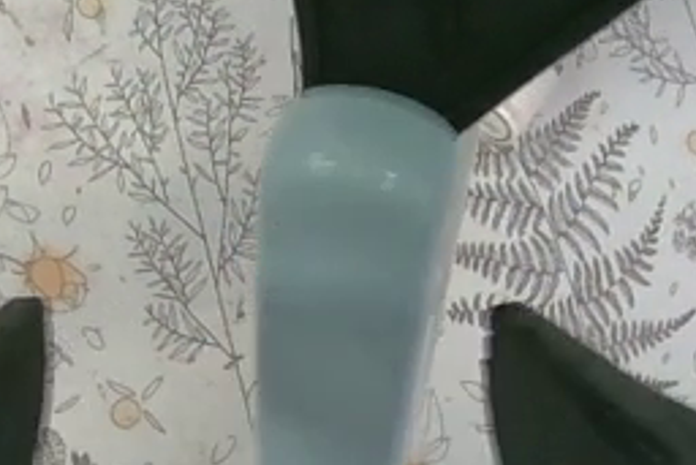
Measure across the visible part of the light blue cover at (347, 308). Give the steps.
Actual size ≈ 2.8 cm
Edge pixels: (258, 289), (434, 327)
Size in pixels = √((434 - 258)² + (327 - 289)²) = 180 px
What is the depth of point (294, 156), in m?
0.152
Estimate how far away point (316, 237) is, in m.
0.157
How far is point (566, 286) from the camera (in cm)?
38.3
